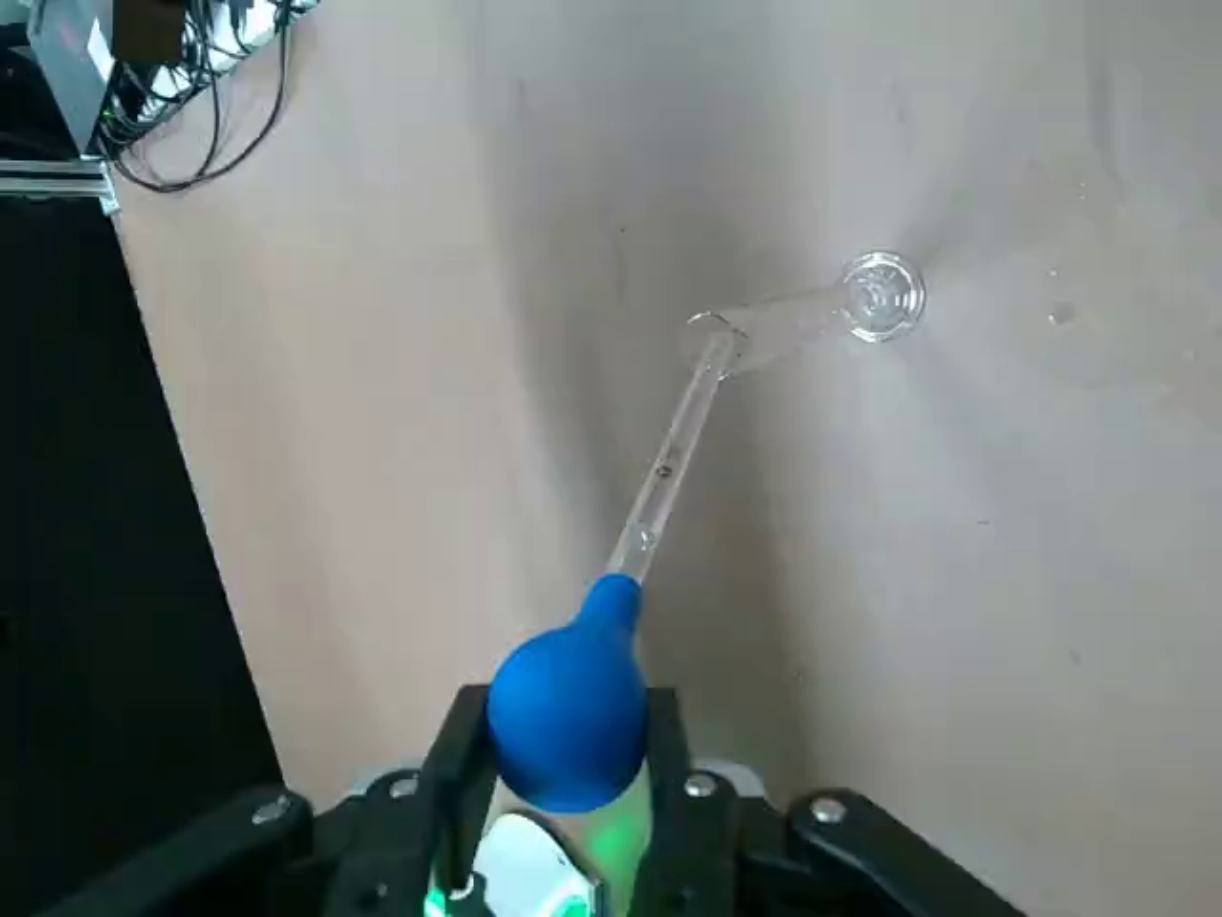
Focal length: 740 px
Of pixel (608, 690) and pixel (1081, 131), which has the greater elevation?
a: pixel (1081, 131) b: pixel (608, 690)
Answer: b: pixel (608, 690)
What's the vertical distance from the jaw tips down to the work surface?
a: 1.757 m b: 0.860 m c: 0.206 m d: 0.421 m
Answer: d: 0.421 m
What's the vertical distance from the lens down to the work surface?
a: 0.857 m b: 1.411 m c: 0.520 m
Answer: c: 0.520 m
